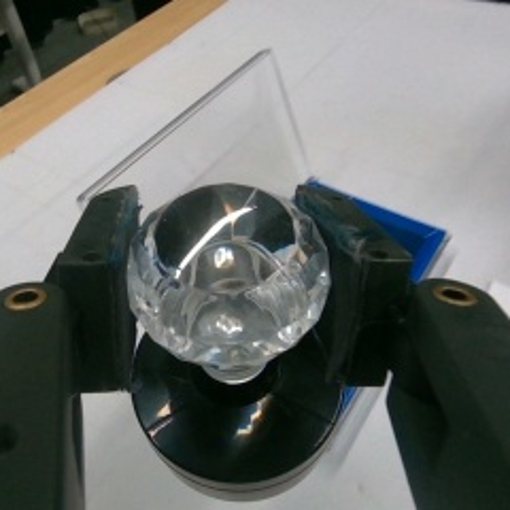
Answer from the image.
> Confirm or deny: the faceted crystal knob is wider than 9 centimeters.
No.
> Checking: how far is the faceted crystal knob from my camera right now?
In camera coordinates, the faceted crystal knob has a depth of 9.1 centimeters.
